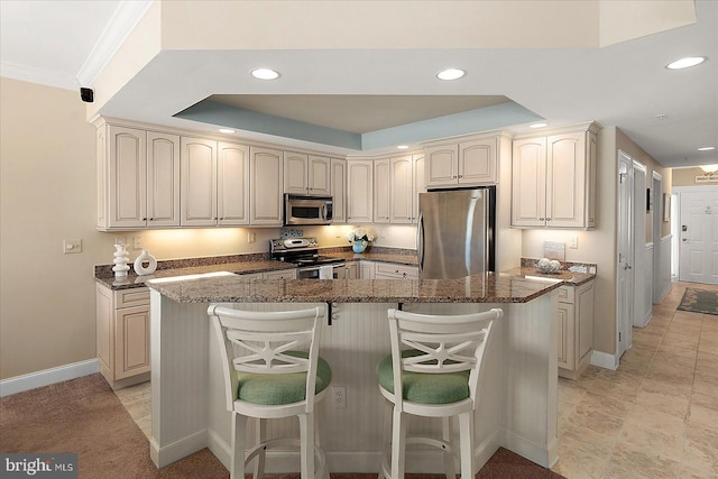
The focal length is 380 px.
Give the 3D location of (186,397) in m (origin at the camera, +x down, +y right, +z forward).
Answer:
(0.96, -1.04, 2.32)

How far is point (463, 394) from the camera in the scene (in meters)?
1.66

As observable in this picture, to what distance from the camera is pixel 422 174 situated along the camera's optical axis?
4.75m

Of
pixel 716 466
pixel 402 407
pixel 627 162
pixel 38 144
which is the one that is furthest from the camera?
pixel 627 162

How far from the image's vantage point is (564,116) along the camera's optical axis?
129 inches

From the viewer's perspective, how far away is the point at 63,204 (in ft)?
11.1

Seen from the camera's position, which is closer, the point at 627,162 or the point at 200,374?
the point at 200,374

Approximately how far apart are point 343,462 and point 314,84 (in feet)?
7.46

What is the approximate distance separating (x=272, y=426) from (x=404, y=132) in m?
3.55

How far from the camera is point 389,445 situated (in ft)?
6.63

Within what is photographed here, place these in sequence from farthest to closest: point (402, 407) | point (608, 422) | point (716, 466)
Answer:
point (608, 422)
point (716, 466)
point (402, 407)

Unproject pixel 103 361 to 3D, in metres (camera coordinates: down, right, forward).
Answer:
(1.10, -2.29, 3.44)

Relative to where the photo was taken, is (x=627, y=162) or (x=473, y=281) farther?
(x=627, y=162)

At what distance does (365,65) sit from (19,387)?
12.4 ft

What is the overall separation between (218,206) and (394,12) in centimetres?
277

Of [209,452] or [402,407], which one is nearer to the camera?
[402,407]

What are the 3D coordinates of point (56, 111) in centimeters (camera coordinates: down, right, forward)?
(-111, -262, 333)

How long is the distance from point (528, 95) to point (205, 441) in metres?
3.16

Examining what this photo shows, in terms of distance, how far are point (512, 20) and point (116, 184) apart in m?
3.27

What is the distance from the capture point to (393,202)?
504 centimetres

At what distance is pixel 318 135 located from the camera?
455 centimetres

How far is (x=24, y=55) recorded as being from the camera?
2951 millimetres

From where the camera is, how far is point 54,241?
334 centimetres
